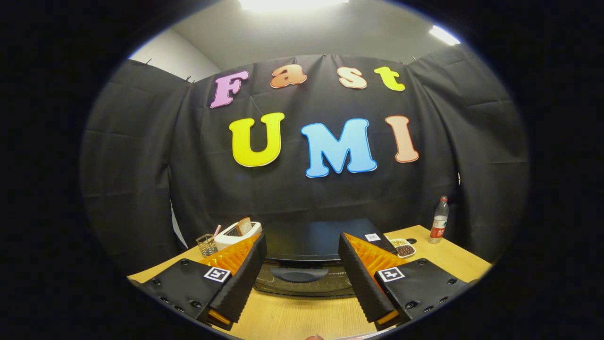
In camera coordinates, the spot at pixel [362, 233] has a depth of 13 inches.
The estimated depth of the spot at pixel [255, 194] from the camera is 29 inches.
Out of the black toaster oven @ [315, 241] and the curved handle @ [299, 273], closest to the camera is the curved handle.
The camera is separated from the spot at pixel [327, 227] by 16 inches.
The distance between the lens and the spot at pixel [348, 99] is 29 inches.
In camera coordinates, the spot at pixel [423, 106] has a depth of 26 inches.
In the real scene, the spot at pixel [362, 233] and the curved handle @ [299, 273] are separated by 8 inches, point to point.
The spot at pixel [263, 175] is at a depth of 29 inches.
